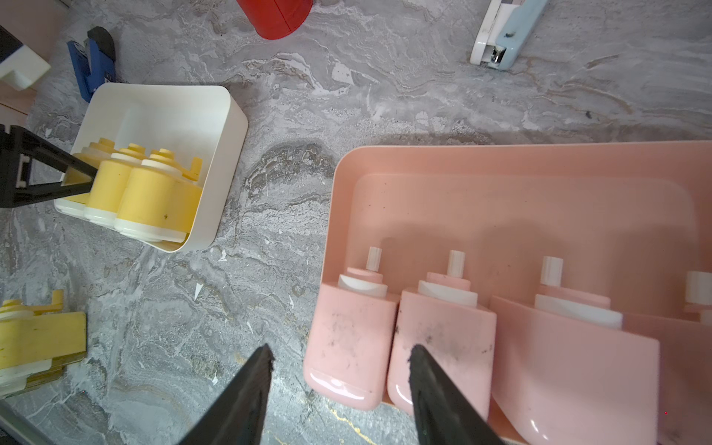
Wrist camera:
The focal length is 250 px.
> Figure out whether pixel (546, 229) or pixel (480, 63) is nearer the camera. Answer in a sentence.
That's pixel (546, 229).
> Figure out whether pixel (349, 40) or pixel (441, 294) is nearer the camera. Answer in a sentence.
That's pixel (441, 294).
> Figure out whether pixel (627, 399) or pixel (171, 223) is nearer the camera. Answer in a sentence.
That's pixel (627, 399).
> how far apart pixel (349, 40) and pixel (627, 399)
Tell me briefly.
35.1cm or so.
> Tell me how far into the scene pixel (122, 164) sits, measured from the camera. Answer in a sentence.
It's roughly 25.7cm from the lens.
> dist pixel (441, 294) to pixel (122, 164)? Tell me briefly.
Somewhere around 32.0cm.
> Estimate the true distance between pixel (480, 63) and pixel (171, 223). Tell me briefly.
approx 33.5cm
